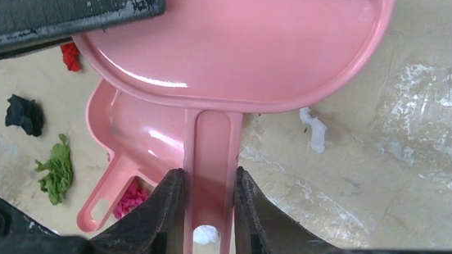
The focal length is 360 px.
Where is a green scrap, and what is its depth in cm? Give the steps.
Position in the image: (56, 181)
Endpoints: (51, 148), (57, 203)
Apparent size = sqrt((57 - 51)^2 + (203 - 148)^2) = 55 px
Physical size ≈ 6.7 cm
Depth = focal length * physical size / apparent size = 360 * 6.7 / 55 = 43.9 cm
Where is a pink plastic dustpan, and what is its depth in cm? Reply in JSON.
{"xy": [266, 34], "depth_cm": 12.4}
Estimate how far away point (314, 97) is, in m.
0.129
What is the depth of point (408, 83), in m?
0.268
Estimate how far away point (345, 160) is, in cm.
28.8
